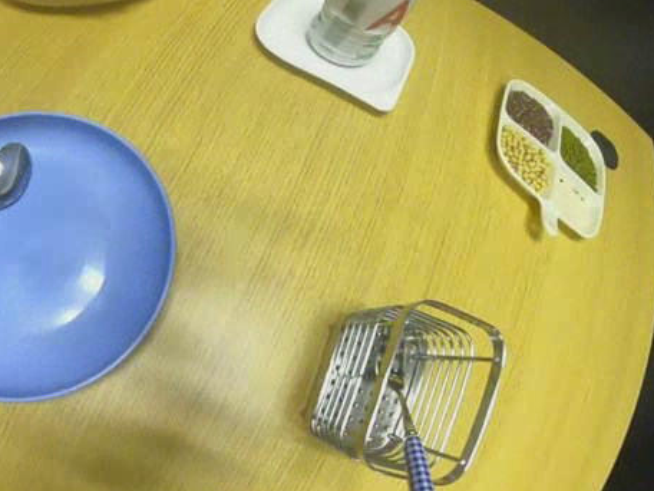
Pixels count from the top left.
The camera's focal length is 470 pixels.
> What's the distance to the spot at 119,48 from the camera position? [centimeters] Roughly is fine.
34 centimeters.
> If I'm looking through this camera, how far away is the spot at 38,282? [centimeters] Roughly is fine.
26 centimeters.
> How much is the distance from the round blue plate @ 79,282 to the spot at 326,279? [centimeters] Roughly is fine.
17 centimeters.
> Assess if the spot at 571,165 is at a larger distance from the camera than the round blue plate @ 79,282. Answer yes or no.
Yes.
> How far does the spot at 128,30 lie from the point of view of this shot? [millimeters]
347 millimeters.
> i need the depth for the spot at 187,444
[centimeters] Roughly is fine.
27 centimeters.
